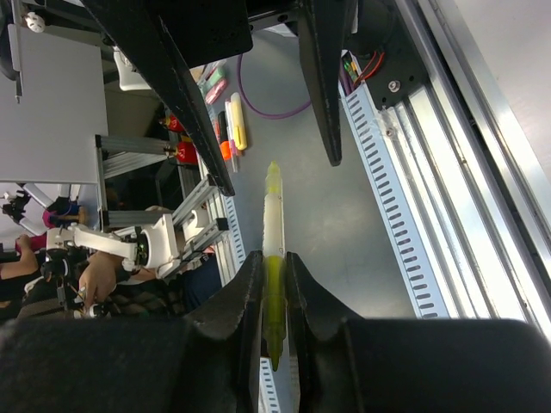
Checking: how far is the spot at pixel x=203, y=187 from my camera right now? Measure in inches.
The spot at pixel x=203, y=187 sits 30.7 in from the camera.
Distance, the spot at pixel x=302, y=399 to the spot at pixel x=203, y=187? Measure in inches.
As the crow flies, the spot at pixel x=302, y=399 to the spot at pixel x=203, y=187 is 29.0 in.
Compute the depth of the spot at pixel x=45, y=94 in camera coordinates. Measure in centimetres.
Measured from the camera, the spot at pixel x=45, y=94 is 201.1 cm away.
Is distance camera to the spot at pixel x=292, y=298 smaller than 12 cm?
yes
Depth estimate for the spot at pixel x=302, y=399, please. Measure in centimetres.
The spot at pixel x=302, y=399 sits 7.2 cm from the camera.
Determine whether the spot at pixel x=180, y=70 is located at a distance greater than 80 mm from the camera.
yes
